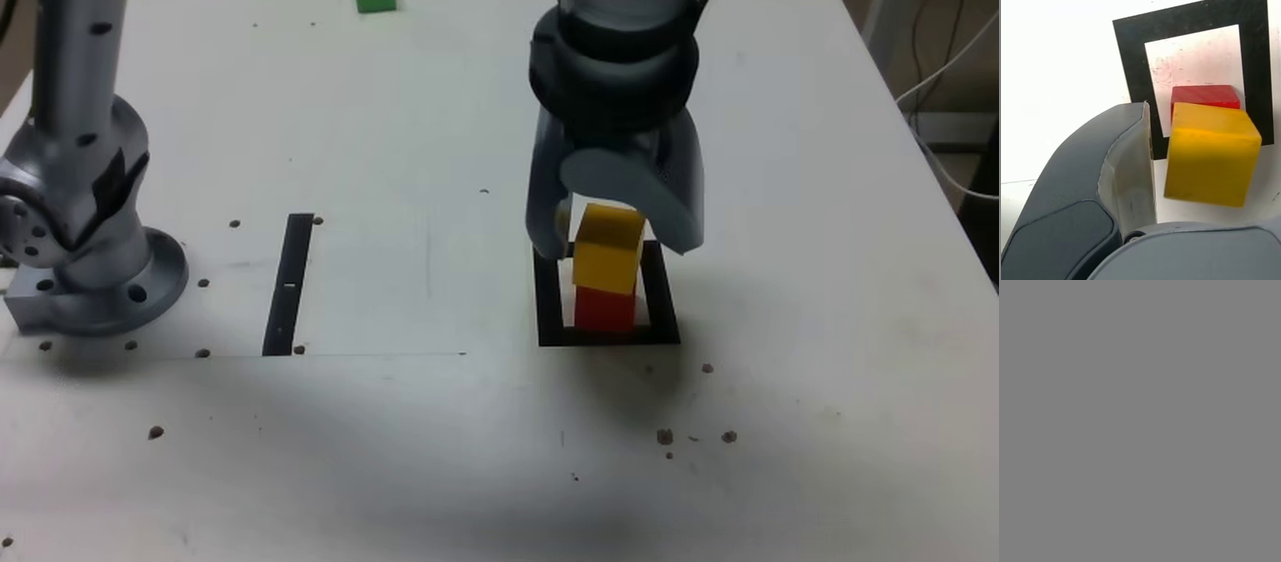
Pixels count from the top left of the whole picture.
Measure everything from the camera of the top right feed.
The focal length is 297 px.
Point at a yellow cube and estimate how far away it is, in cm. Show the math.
Pixel: (1212, 155)
Endpoints: (1168, 149), (1255, 161)
Size in the image = sqrt((1255 - 1168)^2 + (161 - 149)^2) = 88 px
Actual size: about 4.0 cm
Distance = focal length * actual size / size in the image = 297 * 4.0 / 88 = 13.5 cm
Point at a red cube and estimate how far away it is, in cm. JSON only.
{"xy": [1204, 94], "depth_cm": 18.6}
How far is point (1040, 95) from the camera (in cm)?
22.1
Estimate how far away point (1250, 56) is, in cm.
19.4
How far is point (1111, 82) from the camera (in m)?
0.21
